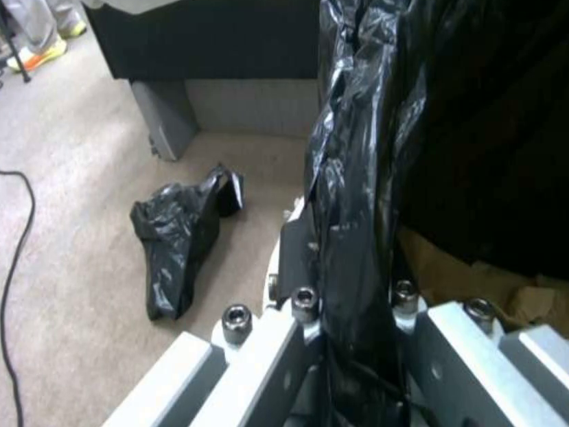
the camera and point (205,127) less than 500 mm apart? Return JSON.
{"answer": false}
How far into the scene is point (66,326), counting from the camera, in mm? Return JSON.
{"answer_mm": 613}
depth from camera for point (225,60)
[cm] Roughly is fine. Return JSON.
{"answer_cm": 64}
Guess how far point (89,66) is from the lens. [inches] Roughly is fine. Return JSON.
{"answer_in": 57}
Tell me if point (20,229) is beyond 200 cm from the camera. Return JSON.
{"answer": false}
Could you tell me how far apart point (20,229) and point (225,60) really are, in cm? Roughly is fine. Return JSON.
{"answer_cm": 62}
